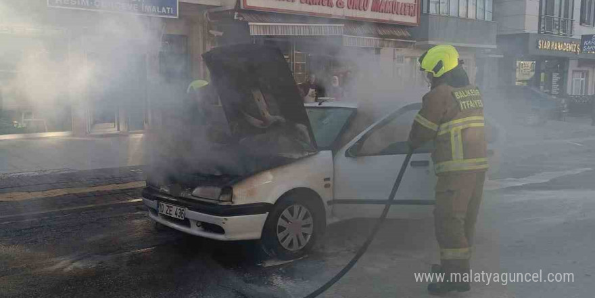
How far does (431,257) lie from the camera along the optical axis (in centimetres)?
465

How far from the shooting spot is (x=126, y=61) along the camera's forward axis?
4.83 m

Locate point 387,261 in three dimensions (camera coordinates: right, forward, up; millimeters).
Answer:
(776, 4539, -969)

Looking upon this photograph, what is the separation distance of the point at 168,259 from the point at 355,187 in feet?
5.88

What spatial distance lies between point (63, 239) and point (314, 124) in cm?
275

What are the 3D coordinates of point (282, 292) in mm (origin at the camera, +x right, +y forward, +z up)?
(-112, 3842, -1048)

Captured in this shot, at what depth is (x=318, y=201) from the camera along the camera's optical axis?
471 cm

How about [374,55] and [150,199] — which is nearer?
[150,199]

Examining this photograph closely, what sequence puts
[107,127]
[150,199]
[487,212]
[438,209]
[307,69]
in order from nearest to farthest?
1. [438,209]
2. [150,199]
3. [487,212]
4. [107,127]
5. [307,69]

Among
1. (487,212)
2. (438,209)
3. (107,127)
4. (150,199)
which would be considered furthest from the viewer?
(107,127)

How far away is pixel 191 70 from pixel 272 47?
9380mm

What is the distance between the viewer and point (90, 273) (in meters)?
4.22

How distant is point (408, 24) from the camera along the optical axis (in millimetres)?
17594

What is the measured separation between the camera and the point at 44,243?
5.05m

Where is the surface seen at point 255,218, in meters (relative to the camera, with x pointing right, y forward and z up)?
(-0.34, 4.30, -0.57)

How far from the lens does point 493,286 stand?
394 centimetres

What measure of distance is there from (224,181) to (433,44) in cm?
1786

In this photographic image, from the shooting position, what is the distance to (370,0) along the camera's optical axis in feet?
51.1

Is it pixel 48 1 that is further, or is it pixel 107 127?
pixel 107 127

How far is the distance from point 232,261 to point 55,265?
149 cm

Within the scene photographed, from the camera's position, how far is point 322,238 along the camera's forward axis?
503 cm

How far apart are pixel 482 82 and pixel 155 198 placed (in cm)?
2335

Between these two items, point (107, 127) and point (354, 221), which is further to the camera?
point (107, 127)
